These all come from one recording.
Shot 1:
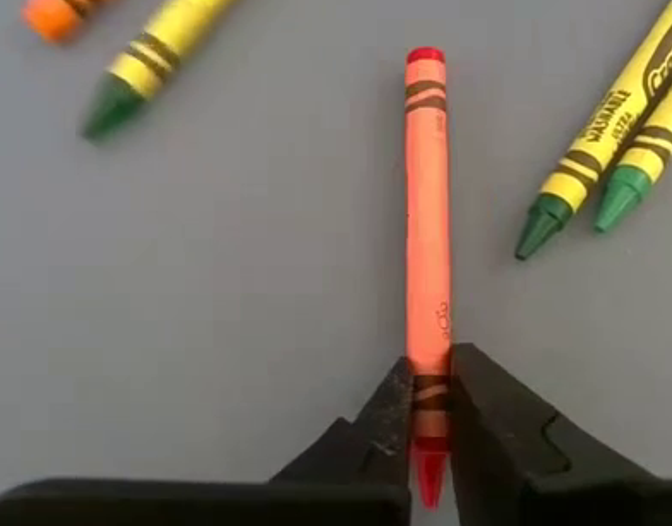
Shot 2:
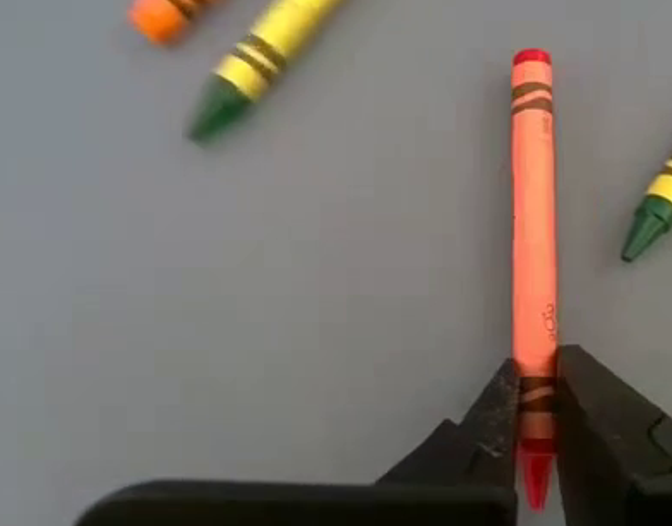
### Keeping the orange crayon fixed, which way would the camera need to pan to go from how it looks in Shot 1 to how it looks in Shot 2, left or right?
left

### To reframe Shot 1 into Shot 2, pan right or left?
left

